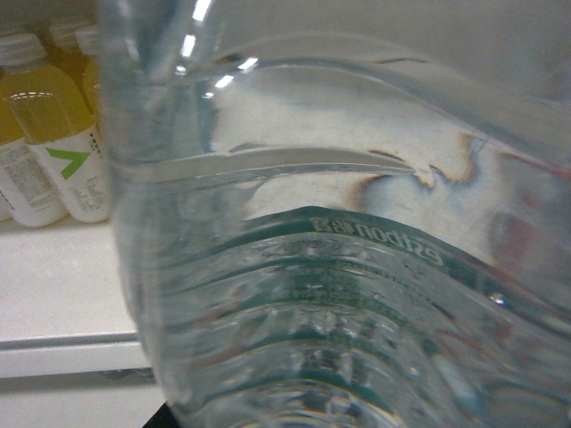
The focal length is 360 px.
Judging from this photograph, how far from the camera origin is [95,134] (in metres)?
0.345

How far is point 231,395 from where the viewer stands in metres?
0.065

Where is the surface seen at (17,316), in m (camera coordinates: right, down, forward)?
(-0.235, 0.081, 0.302)

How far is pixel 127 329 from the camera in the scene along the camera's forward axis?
28.1 centimetres

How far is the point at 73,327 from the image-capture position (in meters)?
0.288

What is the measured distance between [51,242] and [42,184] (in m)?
0.063

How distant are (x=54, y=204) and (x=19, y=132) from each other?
86 millimetres

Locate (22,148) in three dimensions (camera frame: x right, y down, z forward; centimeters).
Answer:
(-26.2, -7.2, 34.3)

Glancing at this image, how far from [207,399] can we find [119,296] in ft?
0.923

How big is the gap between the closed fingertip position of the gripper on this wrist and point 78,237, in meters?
0.367

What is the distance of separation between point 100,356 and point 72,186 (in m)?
0.174

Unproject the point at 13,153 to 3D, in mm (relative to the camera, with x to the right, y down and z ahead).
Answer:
(-270, -67, 342)

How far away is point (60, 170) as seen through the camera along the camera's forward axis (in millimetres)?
342

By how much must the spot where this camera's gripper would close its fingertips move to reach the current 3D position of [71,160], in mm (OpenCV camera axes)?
(-221, -83, 239)

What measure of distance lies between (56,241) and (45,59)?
0.597 ft

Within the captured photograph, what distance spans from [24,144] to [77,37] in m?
0.117

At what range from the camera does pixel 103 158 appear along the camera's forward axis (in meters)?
0.355

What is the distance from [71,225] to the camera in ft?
1.304

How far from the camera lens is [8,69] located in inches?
11.90

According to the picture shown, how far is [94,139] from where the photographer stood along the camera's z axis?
346 mm
